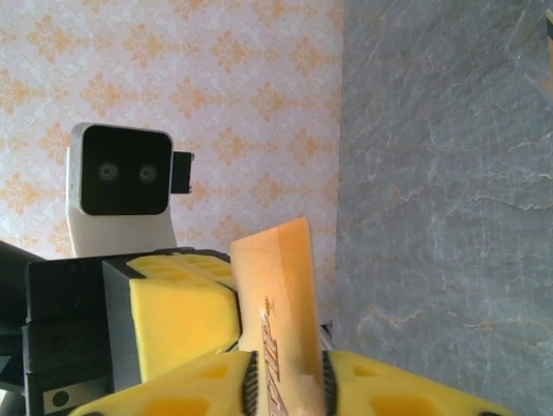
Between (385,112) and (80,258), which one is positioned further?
(385,112)

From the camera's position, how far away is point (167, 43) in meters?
0.603

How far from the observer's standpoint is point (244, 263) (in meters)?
0.114

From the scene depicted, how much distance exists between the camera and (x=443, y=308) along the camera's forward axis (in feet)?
1.178

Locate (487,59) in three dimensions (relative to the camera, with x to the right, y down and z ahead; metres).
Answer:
(0.159, -0.112, 0.299)

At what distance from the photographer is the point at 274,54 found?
63.4cm

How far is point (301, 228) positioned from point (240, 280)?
3.6 cm

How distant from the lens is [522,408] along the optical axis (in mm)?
272

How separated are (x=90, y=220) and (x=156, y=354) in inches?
3.38

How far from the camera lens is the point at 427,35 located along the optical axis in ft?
1.231

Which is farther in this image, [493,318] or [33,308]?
[493,318]

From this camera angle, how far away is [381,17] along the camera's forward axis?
46.2 centimetres

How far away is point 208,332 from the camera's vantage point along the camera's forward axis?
0.416ft

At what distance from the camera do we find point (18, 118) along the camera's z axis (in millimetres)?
577

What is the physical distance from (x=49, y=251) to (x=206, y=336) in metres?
0.582

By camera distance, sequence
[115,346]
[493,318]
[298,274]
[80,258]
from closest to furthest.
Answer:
[298,274]
[115,346]
[80,258]
[493,318]

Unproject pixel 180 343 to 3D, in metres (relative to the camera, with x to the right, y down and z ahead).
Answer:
(-0.031, 0.043, 0.128)

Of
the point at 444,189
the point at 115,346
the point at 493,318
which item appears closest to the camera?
the point at 115,346

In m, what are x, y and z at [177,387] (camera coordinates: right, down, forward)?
(-0.018, 0.032, 0.071)

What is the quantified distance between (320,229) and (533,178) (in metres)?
0.440

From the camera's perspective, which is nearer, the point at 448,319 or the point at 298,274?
the point at 298,274

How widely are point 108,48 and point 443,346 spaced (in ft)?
1.896

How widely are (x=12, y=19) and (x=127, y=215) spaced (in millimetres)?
532
